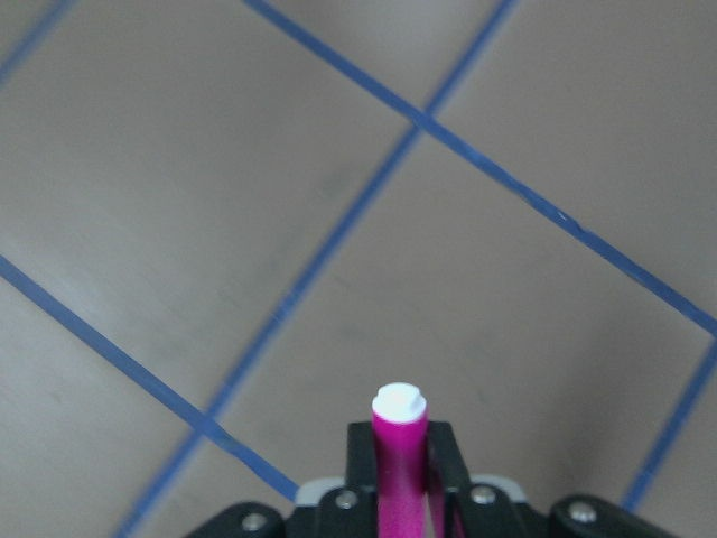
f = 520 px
Point (122,288) has a depth from the camera of 15 in.
When point (399,485) and point (696,521) are compared by distance to the camera, the closer is point (399,485).
Measured from the camera, the farther of point (401,445) and point (489,20) is point (489,20).
Along the camera's viewing axis, point (578,516) is 4 in out.
From the look of it, point (473,202) is 16 in from the camera.
The real-world distance between point (122,288) and point (473,202) is approximately 11 in.
